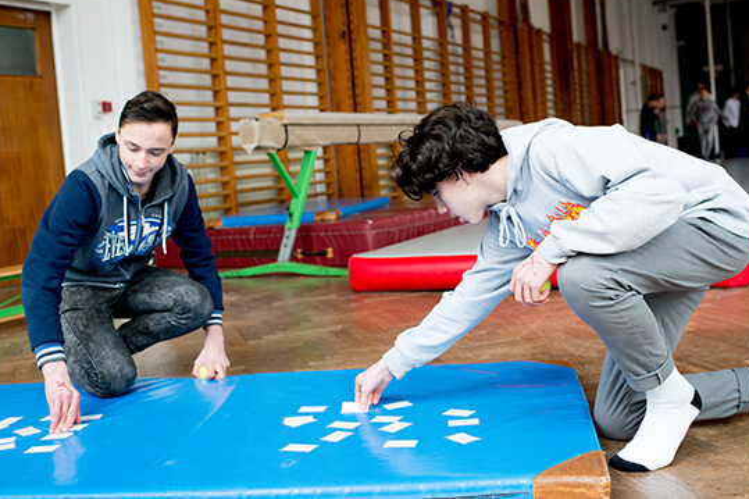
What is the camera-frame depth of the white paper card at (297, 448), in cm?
161.2
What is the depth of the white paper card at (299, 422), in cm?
179.9
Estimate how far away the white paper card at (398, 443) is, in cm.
160.3
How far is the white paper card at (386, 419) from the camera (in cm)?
177.2
